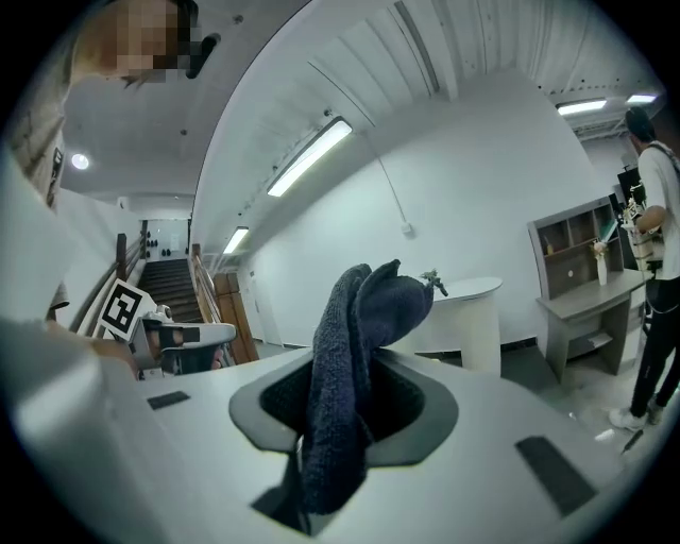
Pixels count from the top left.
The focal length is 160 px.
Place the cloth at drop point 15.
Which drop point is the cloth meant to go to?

Drop point 15

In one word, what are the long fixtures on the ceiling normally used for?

Lighting

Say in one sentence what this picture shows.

A dark blue cloth sticks up in front of a wide-angle camera in a white room with a desk, a staircase and a person standing on the right.

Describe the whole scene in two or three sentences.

A fisheye view shows a white-walled room, with a dark blue fabric item in front of a dark opening in a pale surface close to the camera. Stairs with wooden railings are on the left, and a white table and a grey desk with shelves stand further back. A person in a white top and dark trousers stands at the right, and another person is partly visible at the top left with a blurred face.

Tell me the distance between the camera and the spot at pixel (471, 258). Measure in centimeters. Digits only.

111

